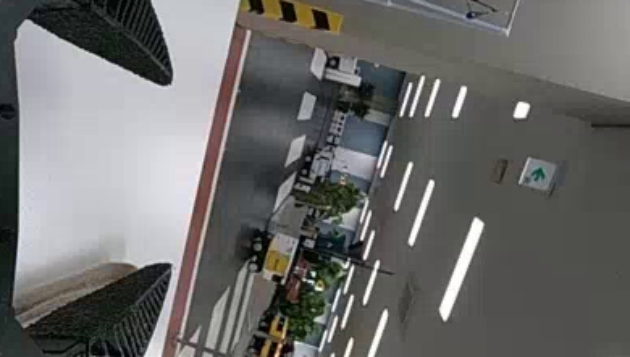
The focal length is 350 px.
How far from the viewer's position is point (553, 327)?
7.781 feet

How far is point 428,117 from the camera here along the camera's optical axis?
802.2 cm

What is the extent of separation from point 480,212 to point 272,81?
282.7 cm

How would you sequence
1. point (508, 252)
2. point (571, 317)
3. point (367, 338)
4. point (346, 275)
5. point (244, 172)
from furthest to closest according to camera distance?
1. point (346, 275)
2. point (367, 338)
3. point (244, 172)
4. point (508, 252)
5. point (571, 317)

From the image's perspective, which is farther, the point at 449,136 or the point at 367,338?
the point at 367,338

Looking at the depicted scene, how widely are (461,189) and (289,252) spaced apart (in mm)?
2735

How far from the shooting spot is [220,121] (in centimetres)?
286.4

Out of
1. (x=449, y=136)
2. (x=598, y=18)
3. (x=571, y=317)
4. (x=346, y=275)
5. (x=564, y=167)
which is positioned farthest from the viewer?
(x=346, y=275)

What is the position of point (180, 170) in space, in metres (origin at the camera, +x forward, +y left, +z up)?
(0.455, 0.177, 0.011)

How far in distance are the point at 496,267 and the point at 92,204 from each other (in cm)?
366.6

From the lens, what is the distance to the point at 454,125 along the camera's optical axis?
5.912 m

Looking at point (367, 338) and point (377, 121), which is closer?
point (367, 338)

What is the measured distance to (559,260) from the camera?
97.99 inches

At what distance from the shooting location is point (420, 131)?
27.859 ft

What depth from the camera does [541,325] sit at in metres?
2.489

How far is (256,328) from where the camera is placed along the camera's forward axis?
27.482 feet

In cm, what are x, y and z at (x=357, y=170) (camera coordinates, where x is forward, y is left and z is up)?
(1478.9, -179.2, 34.8)

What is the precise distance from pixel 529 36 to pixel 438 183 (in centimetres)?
439.0

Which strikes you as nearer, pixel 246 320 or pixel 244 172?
pixel 244 172

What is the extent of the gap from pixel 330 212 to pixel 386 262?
1.901 m

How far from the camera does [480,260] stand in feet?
12.056

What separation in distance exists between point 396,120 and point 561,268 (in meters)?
10.985

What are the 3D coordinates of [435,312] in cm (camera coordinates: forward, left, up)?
(445.5, -152.2, -169.9)
